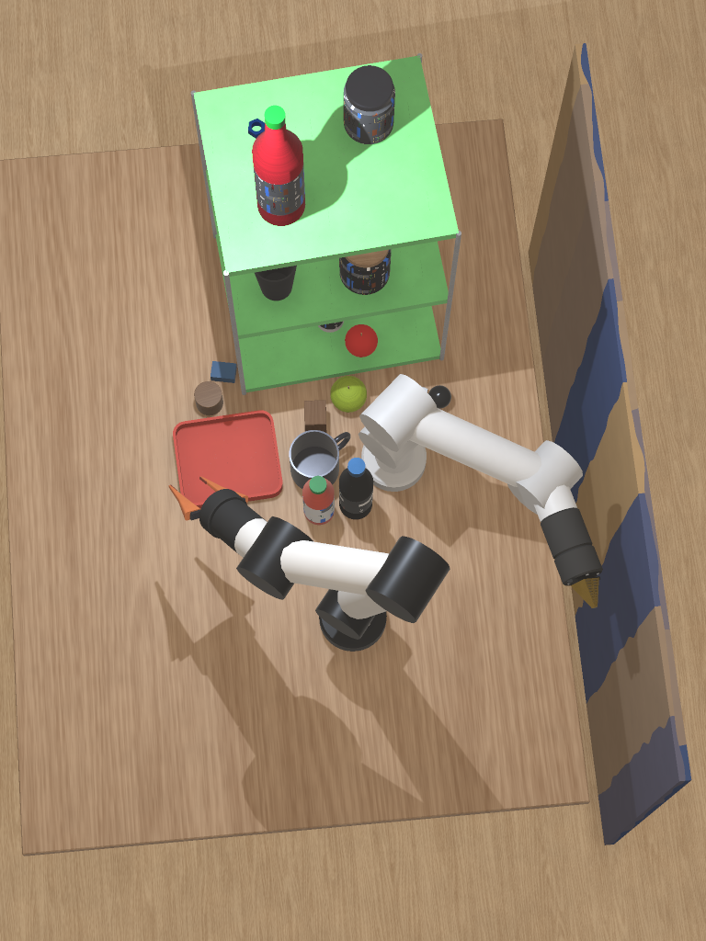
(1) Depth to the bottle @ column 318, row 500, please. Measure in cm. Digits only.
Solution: 338
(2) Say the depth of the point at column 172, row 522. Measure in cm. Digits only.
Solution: 350
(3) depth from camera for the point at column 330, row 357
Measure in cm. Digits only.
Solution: 358
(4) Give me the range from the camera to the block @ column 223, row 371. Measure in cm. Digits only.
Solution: 356
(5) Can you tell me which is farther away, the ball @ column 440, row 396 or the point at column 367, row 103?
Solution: ball @ column 440, row 396
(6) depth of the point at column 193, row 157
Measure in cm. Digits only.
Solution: 371
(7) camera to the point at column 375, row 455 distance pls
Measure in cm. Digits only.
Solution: 339
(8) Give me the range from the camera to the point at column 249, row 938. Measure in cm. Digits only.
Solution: 396
